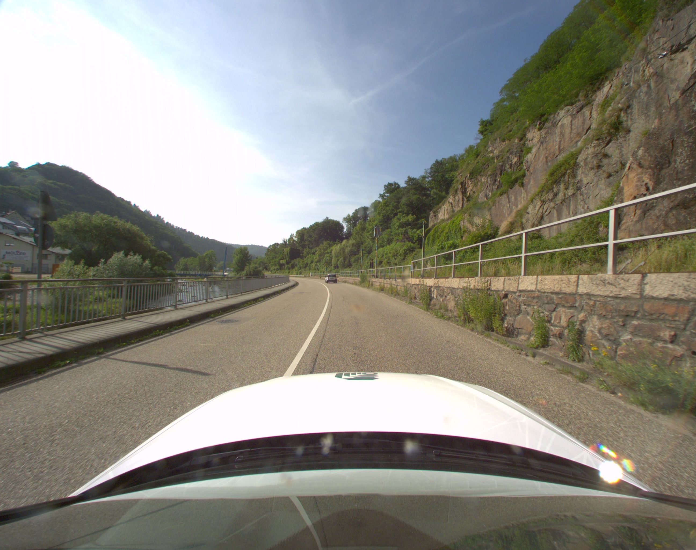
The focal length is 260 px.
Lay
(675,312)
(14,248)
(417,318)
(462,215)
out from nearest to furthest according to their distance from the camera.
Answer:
(675,312)
(417,318)
(462,215)
(14,248)

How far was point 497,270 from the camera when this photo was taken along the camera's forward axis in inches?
754

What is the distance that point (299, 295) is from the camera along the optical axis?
65.7 ft

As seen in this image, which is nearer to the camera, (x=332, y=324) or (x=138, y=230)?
(x=332, y=324)

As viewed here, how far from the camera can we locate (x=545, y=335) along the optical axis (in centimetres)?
488

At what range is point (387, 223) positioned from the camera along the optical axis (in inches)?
3129

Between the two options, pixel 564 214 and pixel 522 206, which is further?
pixel 522 206

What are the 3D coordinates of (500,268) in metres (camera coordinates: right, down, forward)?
(10.72, -0.32, 18.92)

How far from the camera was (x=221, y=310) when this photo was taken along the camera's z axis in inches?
431

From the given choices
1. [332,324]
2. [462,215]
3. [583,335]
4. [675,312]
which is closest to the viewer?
[675,312]

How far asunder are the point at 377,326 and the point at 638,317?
5213mm

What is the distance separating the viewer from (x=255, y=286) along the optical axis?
2087cm

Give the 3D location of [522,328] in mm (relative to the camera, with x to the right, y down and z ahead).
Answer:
(3649, 1169, 5604)

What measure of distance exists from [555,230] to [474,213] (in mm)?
18667

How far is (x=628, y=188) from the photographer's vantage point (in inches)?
509

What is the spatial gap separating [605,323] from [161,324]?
982 cm

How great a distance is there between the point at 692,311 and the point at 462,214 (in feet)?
130

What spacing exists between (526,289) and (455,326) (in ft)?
8.00

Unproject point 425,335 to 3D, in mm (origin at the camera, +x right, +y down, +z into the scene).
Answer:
(1818, 1524, 6508)

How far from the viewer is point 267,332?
23.1ft

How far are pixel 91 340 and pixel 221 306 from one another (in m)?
6.02

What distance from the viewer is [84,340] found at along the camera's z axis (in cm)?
546

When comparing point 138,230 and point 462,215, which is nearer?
point 462,215
